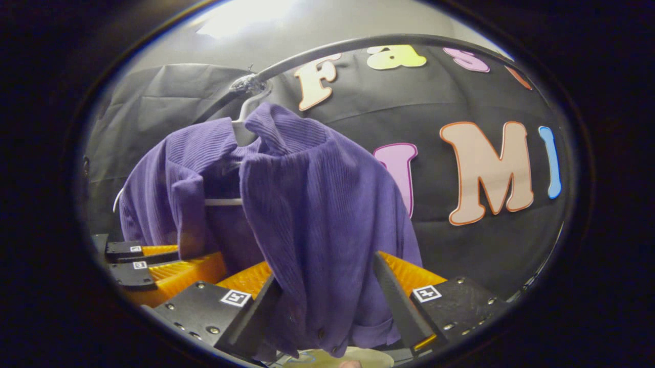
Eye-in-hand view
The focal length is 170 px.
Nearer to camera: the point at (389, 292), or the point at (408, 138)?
the point at (389, 292)
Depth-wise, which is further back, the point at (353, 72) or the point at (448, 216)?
the point at (353, 72)
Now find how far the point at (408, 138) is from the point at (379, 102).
16.6 cm
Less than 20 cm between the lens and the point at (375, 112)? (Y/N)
N
